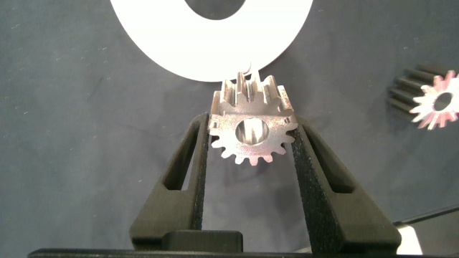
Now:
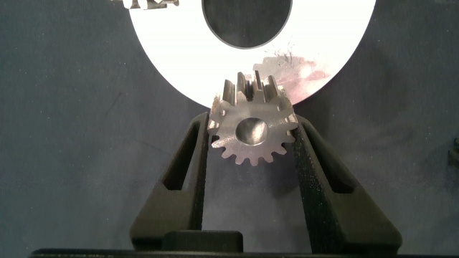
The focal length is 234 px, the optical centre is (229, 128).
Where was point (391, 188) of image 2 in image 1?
[350, 138]
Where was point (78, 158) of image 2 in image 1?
[60, 153]
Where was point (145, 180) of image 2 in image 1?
[132, 166]
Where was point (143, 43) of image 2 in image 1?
[122, 25]
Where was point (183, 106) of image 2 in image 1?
[164, 84]
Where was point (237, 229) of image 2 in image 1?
[225, 202]
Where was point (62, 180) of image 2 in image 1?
[42, 181]
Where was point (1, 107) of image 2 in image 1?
out of view
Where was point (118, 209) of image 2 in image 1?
[106, 202]
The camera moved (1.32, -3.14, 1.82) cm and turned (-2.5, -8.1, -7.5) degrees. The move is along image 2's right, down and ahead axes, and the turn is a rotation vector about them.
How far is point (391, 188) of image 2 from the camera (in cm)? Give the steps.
Same point in image 1: (350, 138)
Lens distortion: small
Corrected for the turn = (350, 138) rotated by (2.5, 8.1, 7.5) degrees = (393, 148)
Shift in y = 148 − 188 = -40 px
Pixels from centre = 148 − 128 = 20 px
Depth = (focal length × move down − pixels from centre × move ahead) ÷ shift = (234 × (-3.14) − 20 × 1.82) ÷ (-40) = (-734.76 − 36.4) ÷ (-40) = -771.16 ÷ (-40) = 19.3 cm
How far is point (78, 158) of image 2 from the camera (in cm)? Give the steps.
Same point in image 1: (60, 153)
Lens distortion: small
Corrected for the turn = (60, 153) rotated by (2.5, 8.1, 7.5) degrees = (105, 123)
Shift in y = 123 − 158 = -35 px
Pixels from centre = 123 − 128 = -5 px
Depth = (focal length × move down − pixels from centre × move ahead) ÷ shift = (234 × (-3.14) − (-5) × 1.82) ÷ (-35) = (-734.76 − (-9.1)) ÷ (-35) = -725.66 ÷ (-35) = 20.7 cm
